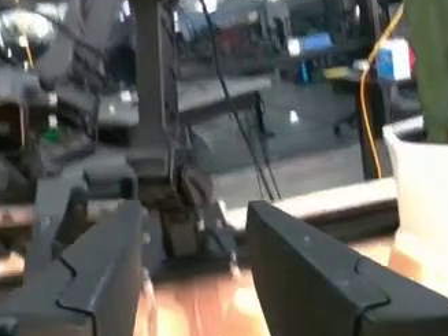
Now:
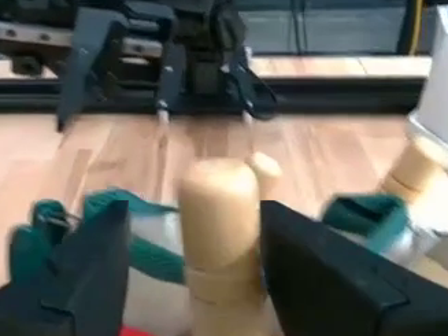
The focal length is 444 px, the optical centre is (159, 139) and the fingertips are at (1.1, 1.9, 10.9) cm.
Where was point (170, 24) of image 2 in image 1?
[132, 182]
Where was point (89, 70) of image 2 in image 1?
[54, 240]
